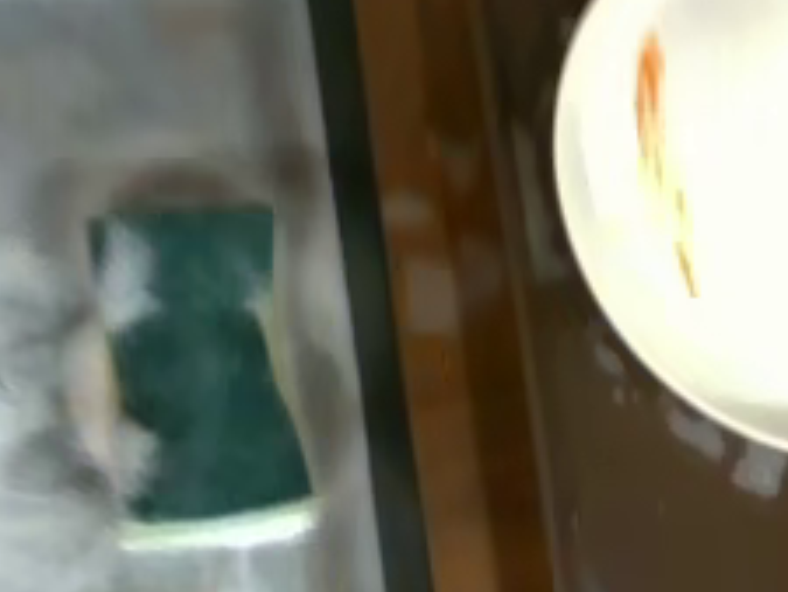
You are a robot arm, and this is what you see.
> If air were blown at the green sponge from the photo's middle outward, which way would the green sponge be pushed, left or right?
left
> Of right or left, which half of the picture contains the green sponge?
left
